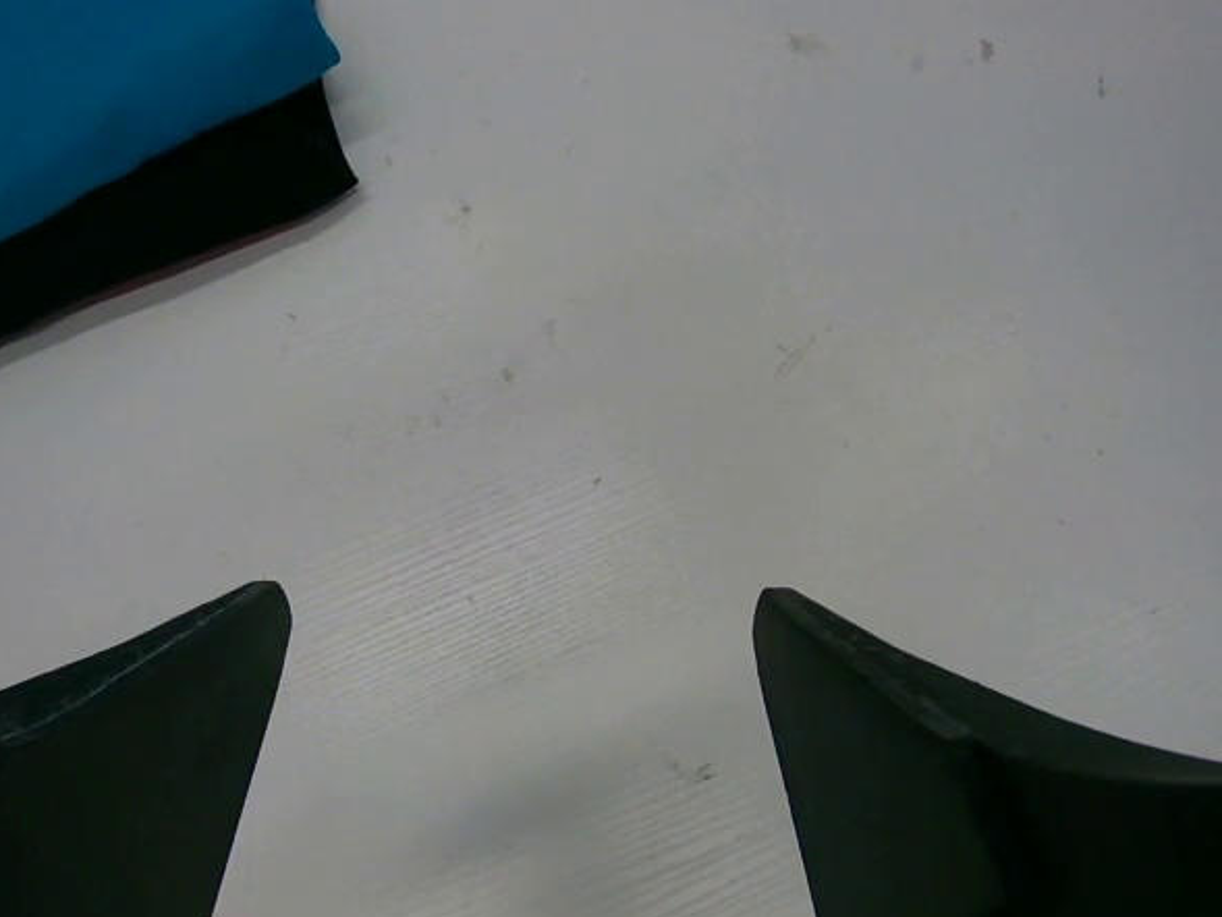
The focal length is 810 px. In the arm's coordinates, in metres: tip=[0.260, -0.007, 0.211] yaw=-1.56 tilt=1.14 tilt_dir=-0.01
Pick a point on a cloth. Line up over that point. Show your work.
Cloth: at (264, 167)
Where the gripper would land: (524, 669)
Gap right in the image ≈ -0.112 m
Gap up in the image ≈ 0.207 m
Image right, in the arm's axes = (cos(yaw), sin(yaw)) = (cos(-1.56), sin(-1.56)) = (0.011, -1.000)
Image up, in the arm's axes = (-sin(yaw), cos(yaw)) = (1.000, 0.011)
Move = gap right * image right + gap up * image up = -0.112 * (0.011, -1.000) + 0.207 * (1.000, 0.011) = (0.206, 0.114) m
Target = tip + move = (0.260, -0.007) + (0.206, 0.114) = (0.466, 0.107) m
Distance to move = sqrt(0.206^2 + 0.114^2) = 0.235 m
Lined up before moving (within 0.02 m)? 0.235 >= 0.02, so no
